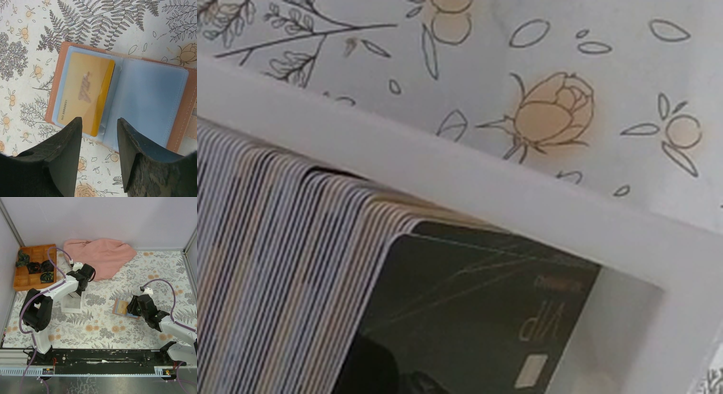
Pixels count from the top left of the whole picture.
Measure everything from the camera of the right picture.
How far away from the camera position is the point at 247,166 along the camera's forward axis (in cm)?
12.9

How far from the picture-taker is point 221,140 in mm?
131

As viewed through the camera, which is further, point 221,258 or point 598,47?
point 598,47

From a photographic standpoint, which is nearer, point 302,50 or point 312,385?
point 312,385

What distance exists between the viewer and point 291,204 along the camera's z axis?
0.417 ft

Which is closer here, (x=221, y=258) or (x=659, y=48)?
(x=221, y=258)

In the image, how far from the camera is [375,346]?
5.12 inches

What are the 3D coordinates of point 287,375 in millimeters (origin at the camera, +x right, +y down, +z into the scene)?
(-28, 29, 128)

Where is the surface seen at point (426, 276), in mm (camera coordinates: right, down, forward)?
(-6, 13, 132)

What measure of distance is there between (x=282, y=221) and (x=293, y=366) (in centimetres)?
2.3

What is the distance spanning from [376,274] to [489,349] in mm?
41

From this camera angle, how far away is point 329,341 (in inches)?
4.96

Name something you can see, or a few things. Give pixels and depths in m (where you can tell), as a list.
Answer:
- white tray [674,296]
- credit cards [207,267]: 0.131 m

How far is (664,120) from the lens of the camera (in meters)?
0.208

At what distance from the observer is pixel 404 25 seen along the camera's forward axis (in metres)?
0.211

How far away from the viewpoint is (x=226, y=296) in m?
0.131

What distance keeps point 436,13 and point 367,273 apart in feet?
0.340
